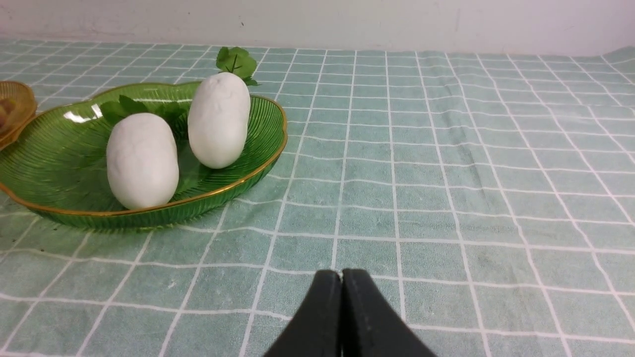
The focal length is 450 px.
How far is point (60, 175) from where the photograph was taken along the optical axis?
41.4 centimetres

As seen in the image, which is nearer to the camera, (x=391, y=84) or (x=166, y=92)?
(x=166, y=92)

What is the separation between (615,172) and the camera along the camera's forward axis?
43.3 centimetres

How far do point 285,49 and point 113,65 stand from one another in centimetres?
26.2

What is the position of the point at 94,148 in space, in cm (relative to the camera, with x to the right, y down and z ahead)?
(-23.5, -3.9, 45.6)

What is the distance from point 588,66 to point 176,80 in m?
0.599

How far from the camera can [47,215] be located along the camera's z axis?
32.4cm

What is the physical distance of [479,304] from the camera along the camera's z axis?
0.299m

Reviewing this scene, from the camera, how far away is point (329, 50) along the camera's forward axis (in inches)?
28.95

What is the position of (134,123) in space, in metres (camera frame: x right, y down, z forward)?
(-0.169, -0.055, 0.395)

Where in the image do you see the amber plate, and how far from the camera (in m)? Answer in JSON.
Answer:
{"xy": [15, 106], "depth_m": 0.484}

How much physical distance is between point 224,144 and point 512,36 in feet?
1.722

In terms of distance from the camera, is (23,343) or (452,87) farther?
(452,87)

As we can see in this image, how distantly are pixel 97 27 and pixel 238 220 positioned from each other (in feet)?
1.932

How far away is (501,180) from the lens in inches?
16.56

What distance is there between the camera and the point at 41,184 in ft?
1.295

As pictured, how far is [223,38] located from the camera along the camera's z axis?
758 millimetres

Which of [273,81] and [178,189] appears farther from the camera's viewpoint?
[273,81]
